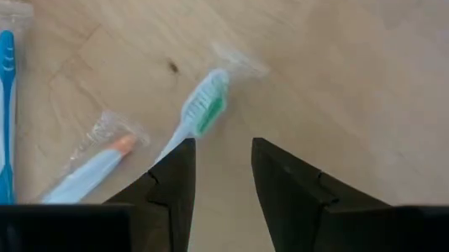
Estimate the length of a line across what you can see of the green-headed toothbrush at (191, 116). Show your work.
True size ≈ 1.7 cm
Edges: (181, 108), (208, 129)
Apparent size = √((208 - 181)² + (129 - 108)²) = 34 px
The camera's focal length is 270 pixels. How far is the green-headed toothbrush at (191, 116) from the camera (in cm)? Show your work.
Distance from the camera = focal length × true size / apparent size = 270 × 1.7 / 34 = 13.5 cm
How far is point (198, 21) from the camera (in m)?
0.133
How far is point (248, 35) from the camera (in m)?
0.129
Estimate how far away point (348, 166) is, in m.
0.123
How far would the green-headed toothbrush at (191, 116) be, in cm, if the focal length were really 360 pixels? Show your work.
Distance from the camera = focal length × true size / apparent size = 360 × 1.7 / 34 = 18.0 cm
